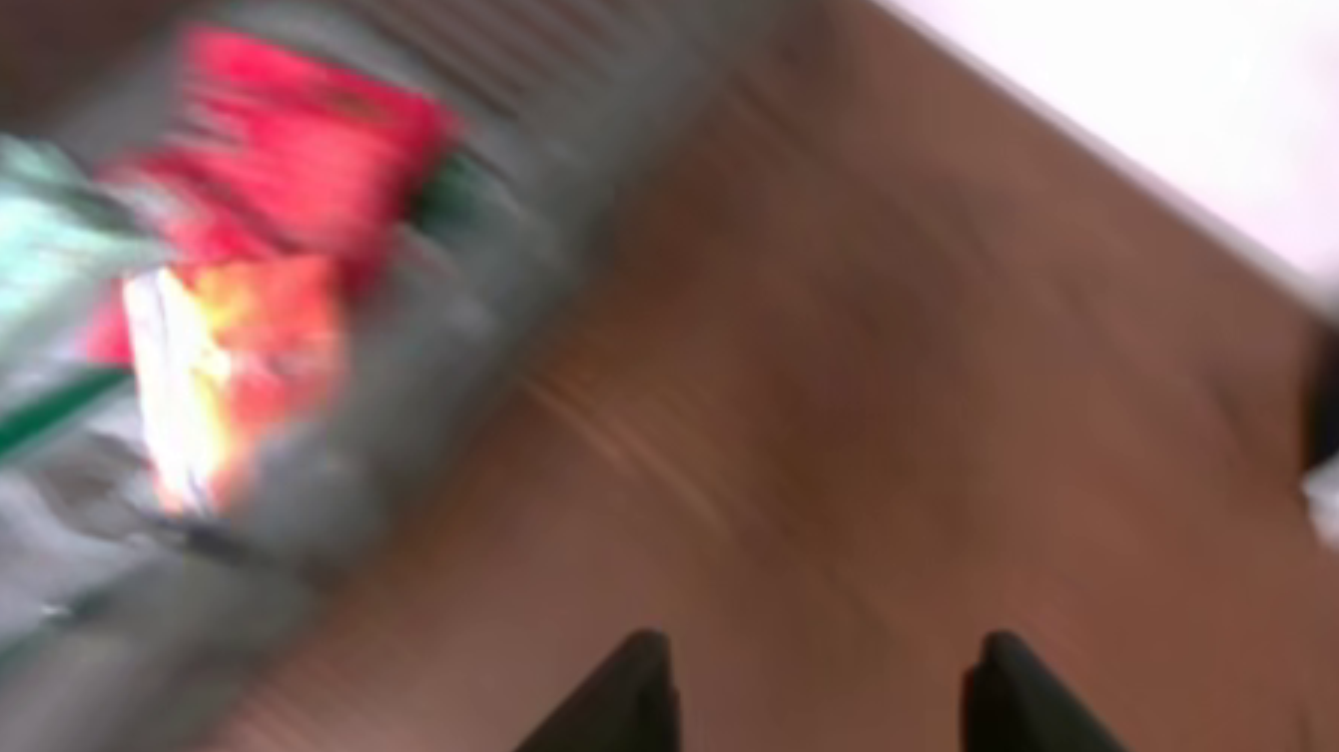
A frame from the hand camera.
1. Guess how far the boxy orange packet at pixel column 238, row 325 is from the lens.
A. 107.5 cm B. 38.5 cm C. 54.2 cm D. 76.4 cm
B
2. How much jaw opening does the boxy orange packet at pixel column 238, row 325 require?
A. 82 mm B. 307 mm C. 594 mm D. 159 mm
A
